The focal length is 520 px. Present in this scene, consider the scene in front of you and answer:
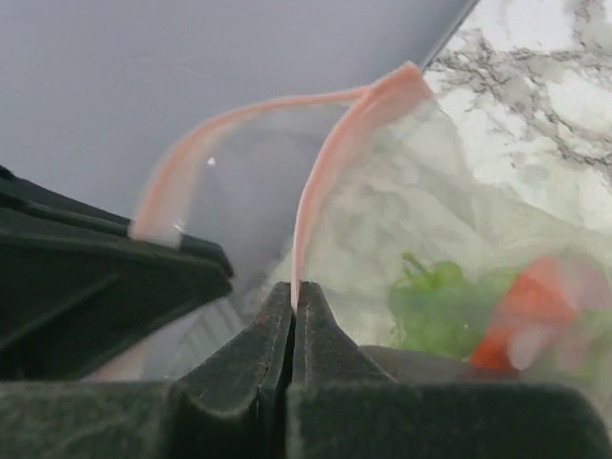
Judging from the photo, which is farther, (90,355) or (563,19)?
(563,19)

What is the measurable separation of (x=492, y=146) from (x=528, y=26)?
14.0 centimetres

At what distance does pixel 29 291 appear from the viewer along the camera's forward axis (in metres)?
0.16

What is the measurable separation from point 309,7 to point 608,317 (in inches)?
16.16

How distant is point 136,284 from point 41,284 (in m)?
0.03

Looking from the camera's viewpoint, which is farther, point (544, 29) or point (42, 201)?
point (544, 29)

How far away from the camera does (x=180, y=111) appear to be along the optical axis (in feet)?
1.74

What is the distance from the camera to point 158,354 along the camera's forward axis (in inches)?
26.19

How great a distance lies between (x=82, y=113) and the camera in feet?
1.61

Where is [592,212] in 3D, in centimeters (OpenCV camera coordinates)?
(22.3, -1.3, 39.3)

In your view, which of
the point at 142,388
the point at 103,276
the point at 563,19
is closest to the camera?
the point at 142,388

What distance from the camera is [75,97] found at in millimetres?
481

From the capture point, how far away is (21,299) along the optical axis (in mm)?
164

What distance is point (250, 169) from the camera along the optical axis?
0.60 meters

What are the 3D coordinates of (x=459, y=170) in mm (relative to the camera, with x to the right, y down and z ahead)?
(148, -57, 492)

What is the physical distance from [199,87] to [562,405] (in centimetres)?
53.5

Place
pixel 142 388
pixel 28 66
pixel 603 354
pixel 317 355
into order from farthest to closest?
pixel 28 66 > pixel 603 354 > pixel 317 355 > pixel 142 388

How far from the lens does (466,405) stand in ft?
0.11

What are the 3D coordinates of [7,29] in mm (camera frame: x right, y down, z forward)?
(-249, -167, 433)

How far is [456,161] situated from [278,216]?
0.773 feet

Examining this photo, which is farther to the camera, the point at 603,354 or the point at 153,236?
the point at 603,354

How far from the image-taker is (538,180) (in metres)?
0.43

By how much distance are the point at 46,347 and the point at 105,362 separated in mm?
19
